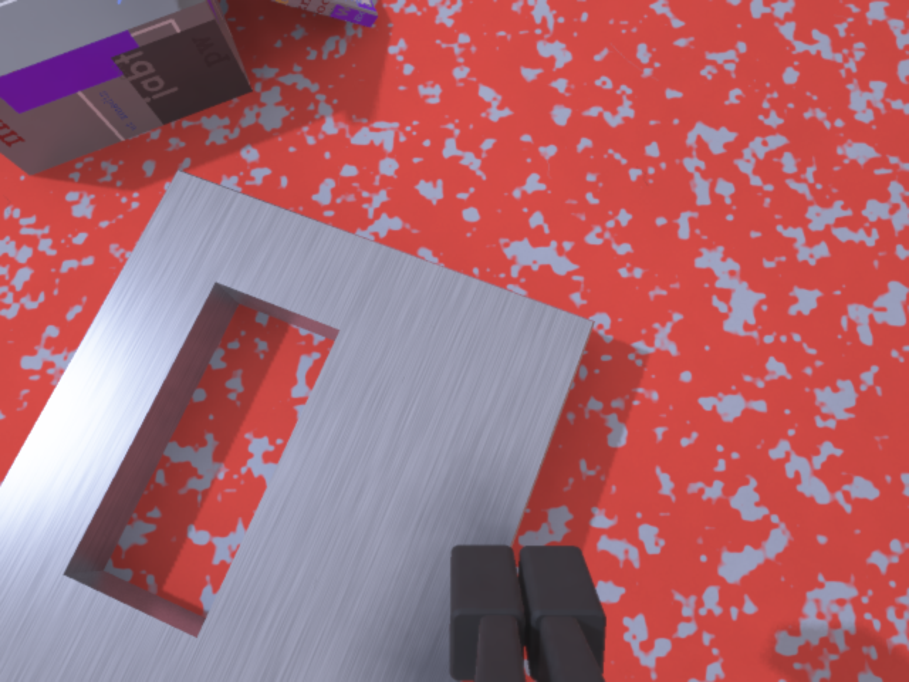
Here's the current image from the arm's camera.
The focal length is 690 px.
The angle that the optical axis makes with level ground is 74 degrees.
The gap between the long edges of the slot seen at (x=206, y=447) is 0.036 m.
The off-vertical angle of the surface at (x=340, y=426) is 90 degrees.
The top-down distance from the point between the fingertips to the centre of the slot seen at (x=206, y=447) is 0.076 m.
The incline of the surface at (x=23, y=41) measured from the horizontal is 0 degrees.
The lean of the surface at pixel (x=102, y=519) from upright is 0 degrees.
